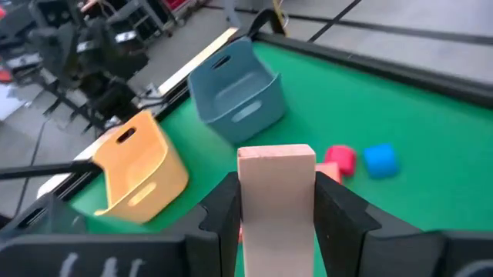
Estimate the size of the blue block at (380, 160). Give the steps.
Real span ~ 3.7 cm
Edge pixels: (376, 145), (385, 177)
Apparent span = sqrt((385 - 376)**2 + (177 - 145)**2) = 33 px
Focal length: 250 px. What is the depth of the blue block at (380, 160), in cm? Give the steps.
Depth = focal length * real span / apparent span = 250 * 3.7 / 33 = 28.0 cm
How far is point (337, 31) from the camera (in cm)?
192.0
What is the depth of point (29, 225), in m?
0.476
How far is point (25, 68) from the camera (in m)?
0.333
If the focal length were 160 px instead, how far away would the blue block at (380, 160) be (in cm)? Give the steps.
Depth = focal length * real span / apparent span = 160 * 3.7 / 33 = 17.9 cm
